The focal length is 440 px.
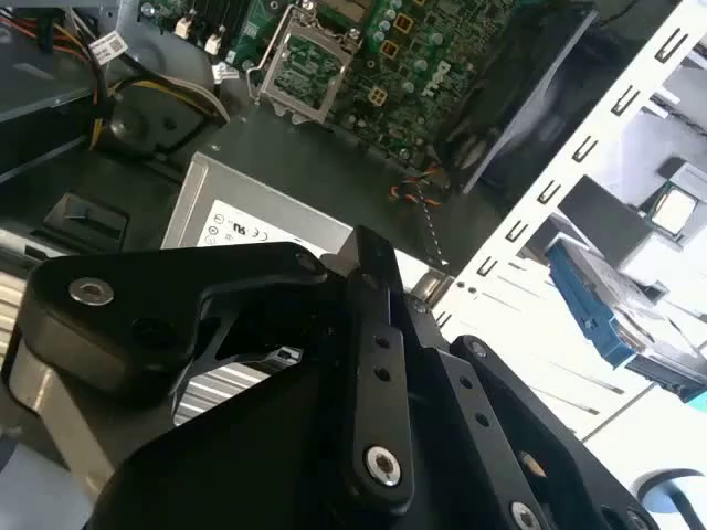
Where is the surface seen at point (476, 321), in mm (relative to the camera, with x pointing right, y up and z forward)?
(127, -59, 449)

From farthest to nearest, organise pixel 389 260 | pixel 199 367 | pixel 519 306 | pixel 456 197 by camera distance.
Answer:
pixel 519 306 → pixel 456 197 → pixel 389 260 → pixel 199 367

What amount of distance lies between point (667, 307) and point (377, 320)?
1.528ft

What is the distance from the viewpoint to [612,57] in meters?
0.174

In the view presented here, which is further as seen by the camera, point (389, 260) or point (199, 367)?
point (389, 260)

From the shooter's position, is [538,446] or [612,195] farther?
[612,195]

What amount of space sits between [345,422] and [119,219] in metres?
0.199

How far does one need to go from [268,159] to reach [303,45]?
120mm

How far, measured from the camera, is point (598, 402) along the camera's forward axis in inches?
20.09

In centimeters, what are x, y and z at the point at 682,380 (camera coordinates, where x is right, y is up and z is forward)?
(21.0, -7.4, 27.6)

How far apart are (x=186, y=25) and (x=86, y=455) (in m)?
0.295

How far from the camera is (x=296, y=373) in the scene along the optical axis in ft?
0.276

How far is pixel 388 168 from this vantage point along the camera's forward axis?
342mm

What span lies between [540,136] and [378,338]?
5.84 inches

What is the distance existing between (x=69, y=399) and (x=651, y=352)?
0.310 meters

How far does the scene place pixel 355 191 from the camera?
263mm

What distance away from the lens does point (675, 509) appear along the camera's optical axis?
6.641 ft

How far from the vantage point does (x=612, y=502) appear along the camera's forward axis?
7.7cm

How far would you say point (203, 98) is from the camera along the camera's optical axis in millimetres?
324

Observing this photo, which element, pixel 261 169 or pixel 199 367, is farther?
pixel 261 169

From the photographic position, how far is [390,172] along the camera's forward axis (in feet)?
1.104

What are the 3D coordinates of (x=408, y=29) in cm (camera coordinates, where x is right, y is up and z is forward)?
(3.8, 16.1, 29.6)

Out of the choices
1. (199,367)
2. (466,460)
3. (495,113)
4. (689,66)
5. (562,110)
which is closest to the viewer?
(466,460)
